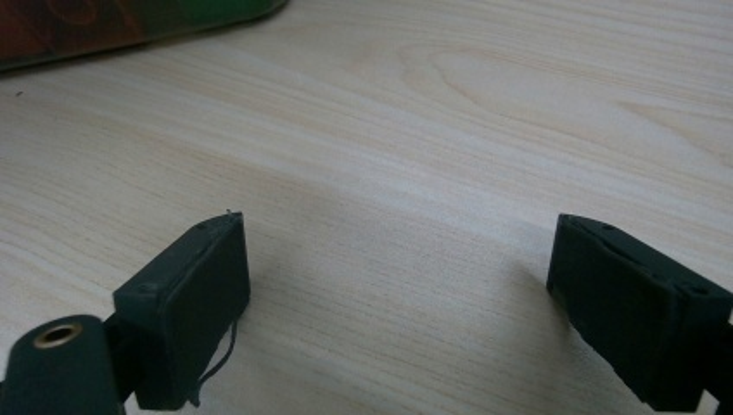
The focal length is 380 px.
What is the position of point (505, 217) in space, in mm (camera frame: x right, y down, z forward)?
(42, 2, 112)

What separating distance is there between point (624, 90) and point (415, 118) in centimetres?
8.0

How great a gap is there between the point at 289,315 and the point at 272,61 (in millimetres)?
98

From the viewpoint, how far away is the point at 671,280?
6.1 cm

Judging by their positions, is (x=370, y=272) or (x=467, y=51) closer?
(x=370, y=272)

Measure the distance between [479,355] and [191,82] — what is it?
13.4 centimetres

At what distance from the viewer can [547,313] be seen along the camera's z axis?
0.098 metres

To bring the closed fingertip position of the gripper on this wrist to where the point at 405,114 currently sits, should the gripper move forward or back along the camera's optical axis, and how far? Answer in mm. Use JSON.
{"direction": "forward", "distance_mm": 19}

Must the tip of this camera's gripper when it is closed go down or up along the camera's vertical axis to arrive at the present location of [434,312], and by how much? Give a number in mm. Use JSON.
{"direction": "down", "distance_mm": 19}

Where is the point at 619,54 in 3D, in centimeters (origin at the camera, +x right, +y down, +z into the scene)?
(10.1, -6.1, 14.7)

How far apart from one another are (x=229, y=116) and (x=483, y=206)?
0.091 metres

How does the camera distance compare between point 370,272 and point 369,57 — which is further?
point 369,57

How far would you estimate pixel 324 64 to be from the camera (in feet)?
0.472

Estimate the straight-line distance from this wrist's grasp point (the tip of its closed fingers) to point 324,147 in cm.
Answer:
3.8

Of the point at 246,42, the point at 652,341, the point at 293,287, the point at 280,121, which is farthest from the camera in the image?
the point at 246,42

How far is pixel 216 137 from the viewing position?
0.418 ft

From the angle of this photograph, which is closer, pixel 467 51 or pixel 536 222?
pixel 536 222

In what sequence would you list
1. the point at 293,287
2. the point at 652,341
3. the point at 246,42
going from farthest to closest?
the point at 246,42, the point at 293,287, the point at 652,341

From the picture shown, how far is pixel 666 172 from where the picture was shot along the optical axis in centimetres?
12.0

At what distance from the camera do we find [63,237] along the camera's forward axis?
10.9 cm

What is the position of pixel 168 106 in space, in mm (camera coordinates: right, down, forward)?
(-71, -37, 134)

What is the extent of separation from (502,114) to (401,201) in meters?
0.051

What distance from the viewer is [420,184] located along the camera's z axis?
11.8cm

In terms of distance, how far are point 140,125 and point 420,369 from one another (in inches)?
4.75

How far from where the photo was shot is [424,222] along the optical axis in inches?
4.37

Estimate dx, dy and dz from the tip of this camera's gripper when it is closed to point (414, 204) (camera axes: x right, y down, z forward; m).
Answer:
(0.006, -0.009, 0.001)

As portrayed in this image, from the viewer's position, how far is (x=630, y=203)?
0.115 metres
